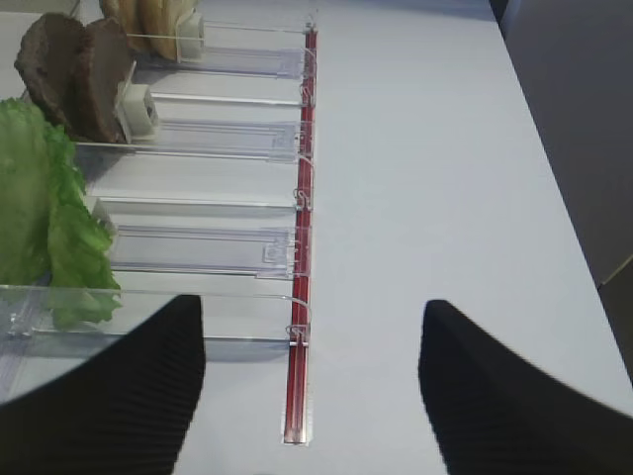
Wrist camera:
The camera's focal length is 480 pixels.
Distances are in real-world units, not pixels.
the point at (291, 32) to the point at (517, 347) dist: 365 mm
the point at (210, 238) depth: 341 mm
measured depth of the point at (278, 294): 318 mm
